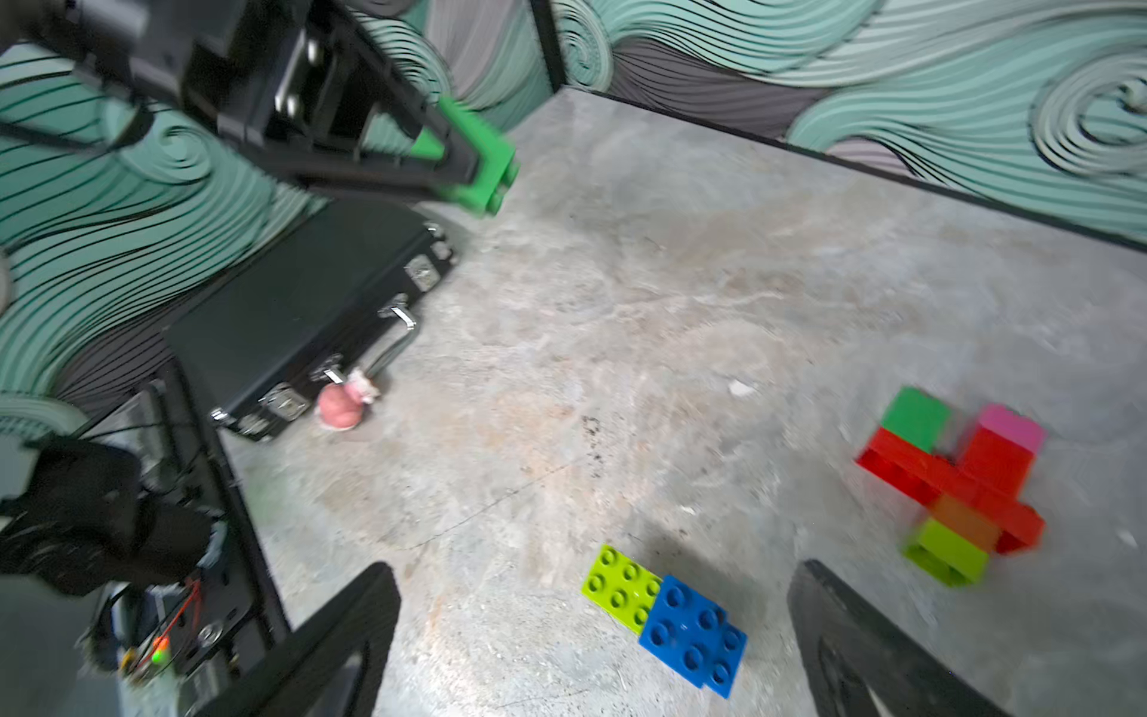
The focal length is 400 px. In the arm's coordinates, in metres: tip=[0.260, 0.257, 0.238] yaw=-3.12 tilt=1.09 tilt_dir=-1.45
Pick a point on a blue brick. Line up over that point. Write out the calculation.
Blue brick: at (690, 638)
Spot straight below the gripper: (640, 629)
Offset right in the picture: about 0.026 m
Offset up in the picture: about -0.006 m
Picture right, in the arm's axes = (cos(yaw), sin(yaw)) = (cos(-3.12), sin(-3.12)) = (-1.000, -0.022)
Picture up, in the arm's axes = (-sin(yaw), cos(yaw)) = (0.022, -1.000)
Move = offset right * picture right + offset up * picture up = 0.026 * (-1.000, -0.022) + (-0.006) * (0.022, -1.000) = (-0.026, 0.005) m
Target = tip + move = (0.260, 0.257) + (-0.026, 0.005) = (0.234, 0.262) m
Length of the move = sqrt((-0.026)^2 + 0.005^2) = 0.026 m
Lined up to begin with (within 0.02 m)? 0.026 >= 0.02, so no
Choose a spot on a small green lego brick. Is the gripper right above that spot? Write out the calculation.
Small green lego brick: at (619, 586)
Spot straight below the gripper: (640, 629)
Offset right in the picture: about -0.013 m
Offset up in the picture: about 0.021 m
Picture right, in the arm's axes = (cos(yaw), sin(yaw)) = (cos(-3.12), sin(-3.12)) = (-1.000, -0.022)
Picture up, in the arm's axes = (-sin(yaw), cos(yaw)) = (0.022, -1.000)
Move = offset right * picture right + offset up * picture up = -0.013 * (-1.000, -0.022) + 0.021 * (0.022, -1.000) = (0.013, -0.021) m
Target = tip + move = (0.260, 0.257) + (0.013, -0.021) = (0.273, 0.236) m
Length of the move = sqrt(0.013^2 + (-0.021)^2) = 0.025 m
Lined up (within 0.02 m)? 0.025 >= 0.02, so no
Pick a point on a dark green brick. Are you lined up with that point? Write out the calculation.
Dark green brick: at (914, 416)
Spot straight below the gripper: (640, 629)
Offset right in the picture: about 0.209 m
Offset up in the picture: about 0.126 m
Picture right, in the arm's axes = (cos(yaw), sin(yaw)) = (cos(-3.12), sin(-3.12)) = (-1.000, -0.022)
Picture up, in the arm's axes = (-sin(yaw), cos(yaw)) = (0.022, -1.000)
Move = offset right * picture right + offset up * picture up = 0.209 * (-1.000, -0.022) + 0.126 * (0.022, -1.000) = (-0.206, -0.131) m
Target = tip + move = (0.260, 0.257) + (-0.206, -0.131) = (0.054, 0.126) m
Length of the move = sqrt((-0.206)^2 + (-0.131)^2) = 0.244 m
Lined up (within 0.02 m)? 0.244 >= 0.02, so no
